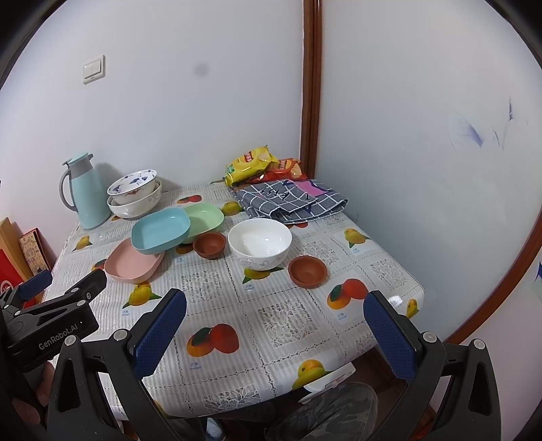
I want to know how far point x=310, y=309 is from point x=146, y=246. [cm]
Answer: 36.2 centimeters.
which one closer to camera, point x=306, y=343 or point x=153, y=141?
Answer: Point x=306, y=343.
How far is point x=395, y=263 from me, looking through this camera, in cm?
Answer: 41.9 centimeters.
